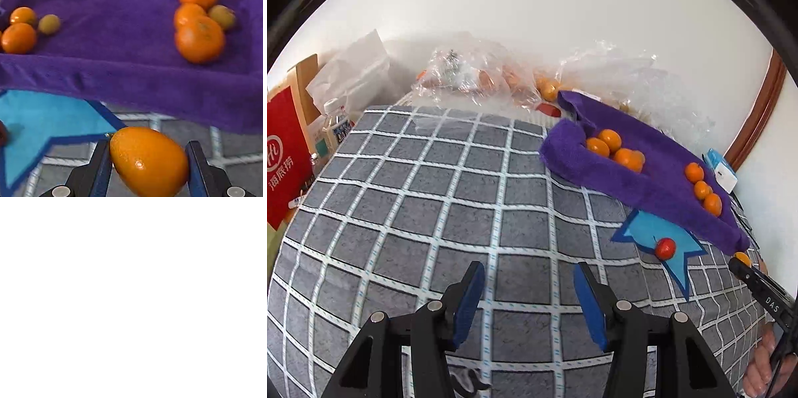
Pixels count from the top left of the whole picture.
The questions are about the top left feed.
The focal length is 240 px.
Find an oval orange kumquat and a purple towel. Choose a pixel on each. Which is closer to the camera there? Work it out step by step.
Oval orange kumquat: pixel (149, 162), depth ~ 9.9 cm
Purple towel: pixel (120, 39), depth ~ 23.7 cm
Compare the depths: 9.9 < 23.7
Closer to the camera: oval orange kumquat
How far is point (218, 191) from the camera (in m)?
0.079
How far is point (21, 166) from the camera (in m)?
0.154
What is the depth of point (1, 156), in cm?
16.0
